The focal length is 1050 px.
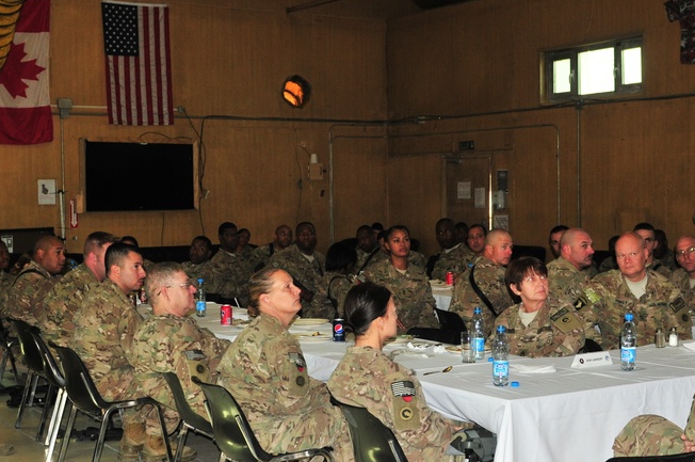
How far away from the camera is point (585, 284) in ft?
21.8

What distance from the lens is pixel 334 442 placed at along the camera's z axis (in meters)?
4.83

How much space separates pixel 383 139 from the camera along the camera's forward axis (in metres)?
17.5

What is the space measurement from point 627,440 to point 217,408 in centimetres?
186

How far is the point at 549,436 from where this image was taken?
14.1ft

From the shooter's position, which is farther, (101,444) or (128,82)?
(128,82)

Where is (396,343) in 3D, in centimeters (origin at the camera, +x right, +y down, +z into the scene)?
(28, 64, 598)

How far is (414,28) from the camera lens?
55.3ft

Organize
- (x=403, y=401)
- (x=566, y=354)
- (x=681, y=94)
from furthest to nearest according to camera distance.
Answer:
(x=681, y=94) → (x=566, y=354) → (x=403, y=401)

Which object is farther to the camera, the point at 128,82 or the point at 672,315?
the point at 128,82

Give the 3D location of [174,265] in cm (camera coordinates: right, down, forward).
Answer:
(-97, 19, 583)

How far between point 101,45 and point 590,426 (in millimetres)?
12040

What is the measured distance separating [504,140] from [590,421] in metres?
10.9

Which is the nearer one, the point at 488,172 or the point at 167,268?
the point at 167,268

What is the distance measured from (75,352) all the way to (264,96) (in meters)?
10.9

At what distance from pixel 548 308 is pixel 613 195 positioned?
8.23m

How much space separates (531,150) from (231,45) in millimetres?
4923

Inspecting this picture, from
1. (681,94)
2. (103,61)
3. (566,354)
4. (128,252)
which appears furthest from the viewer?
(103,61)

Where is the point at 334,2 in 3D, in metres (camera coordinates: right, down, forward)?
(-0.21, -3.64, 16.81)

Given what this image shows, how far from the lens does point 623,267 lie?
257 inches

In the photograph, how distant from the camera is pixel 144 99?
15200mm

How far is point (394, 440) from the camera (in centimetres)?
396

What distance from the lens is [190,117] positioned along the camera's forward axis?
15.8 m
